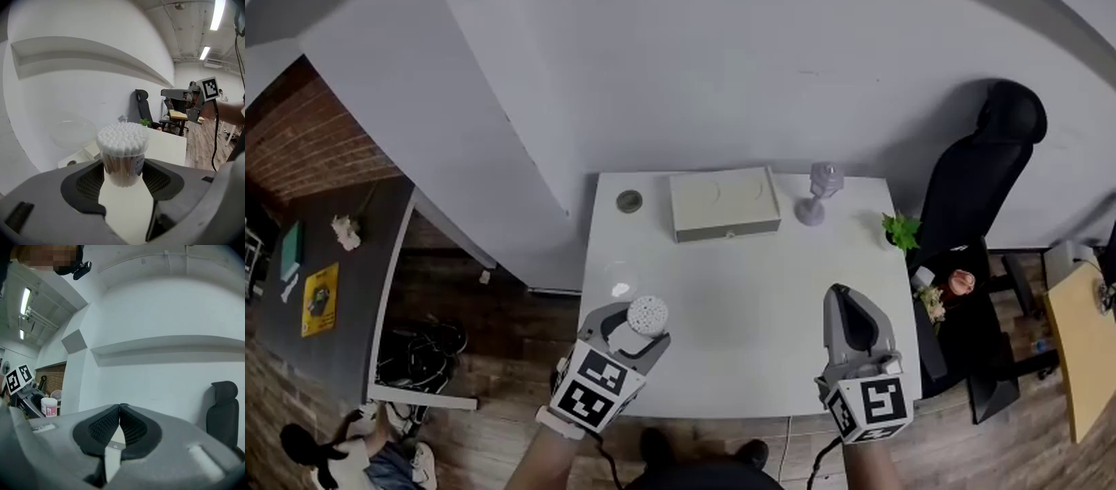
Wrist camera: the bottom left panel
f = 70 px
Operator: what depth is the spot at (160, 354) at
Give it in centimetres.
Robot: 58.3 cm
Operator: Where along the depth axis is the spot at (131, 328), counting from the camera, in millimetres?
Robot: 560 mm
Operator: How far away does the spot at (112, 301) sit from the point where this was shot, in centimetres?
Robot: 82.6 cm
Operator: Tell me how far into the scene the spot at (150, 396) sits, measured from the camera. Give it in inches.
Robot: 21.0 in
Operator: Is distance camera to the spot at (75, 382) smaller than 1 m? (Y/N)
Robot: Y
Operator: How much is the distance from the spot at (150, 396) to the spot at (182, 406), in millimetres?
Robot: 267 mm
